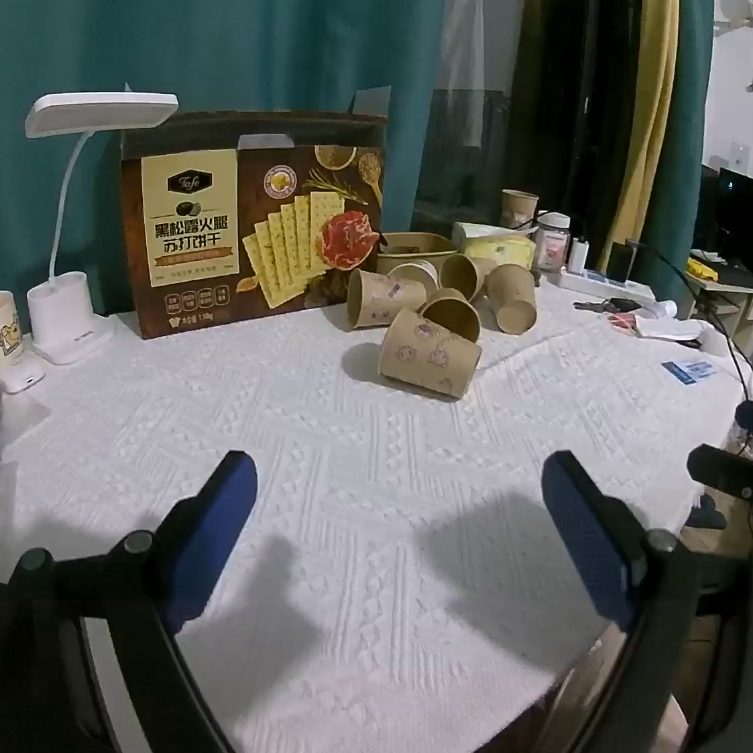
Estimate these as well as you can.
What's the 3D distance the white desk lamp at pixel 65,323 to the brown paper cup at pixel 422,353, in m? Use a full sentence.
The distance of the white desk lamp at pixel 65,323 from the brown paper cup at pixel 422,353 is about 0.417 meters.
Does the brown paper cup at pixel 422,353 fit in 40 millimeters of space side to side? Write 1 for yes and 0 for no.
0
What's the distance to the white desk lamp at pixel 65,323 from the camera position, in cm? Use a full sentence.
From the lens, the white desk lamp at pixel 65,323 is about 37.2 centimeters away.
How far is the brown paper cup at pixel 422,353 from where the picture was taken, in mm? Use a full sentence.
The brown paper cup at pixel 422,353 sits 370 millimeters from the camera.
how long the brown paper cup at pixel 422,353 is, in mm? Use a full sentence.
The maximum extent of the brown paper cup at pixel 422,353 is roughly 85 millimeters.
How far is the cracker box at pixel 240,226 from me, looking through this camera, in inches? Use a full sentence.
The distance between the lens and the cracker box at pixel 240,226 is 17.2 inches.
